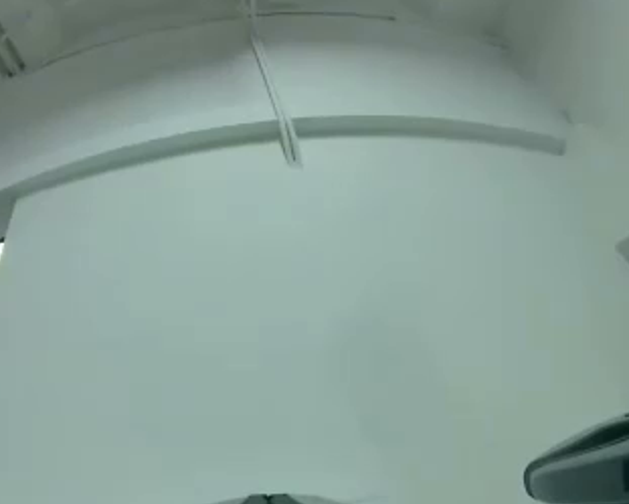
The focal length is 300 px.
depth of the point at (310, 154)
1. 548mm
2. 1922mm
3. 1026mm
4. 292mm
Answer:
3. 1026mm
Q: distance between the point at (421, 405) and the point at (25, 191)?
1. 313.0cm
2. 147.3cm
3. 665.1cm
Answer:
2. 147.3cm
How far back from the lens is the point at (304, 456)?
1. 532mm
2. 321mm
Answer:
1. 532mm
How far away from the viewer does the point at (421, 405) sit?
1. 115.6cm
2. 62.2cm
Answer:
2. 62.2cm
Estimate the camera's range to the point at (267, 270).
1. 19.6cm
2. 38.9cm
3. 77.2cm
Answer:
3. 77.2cm
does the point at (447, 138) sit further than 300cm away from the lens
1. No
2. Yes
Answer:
1. No
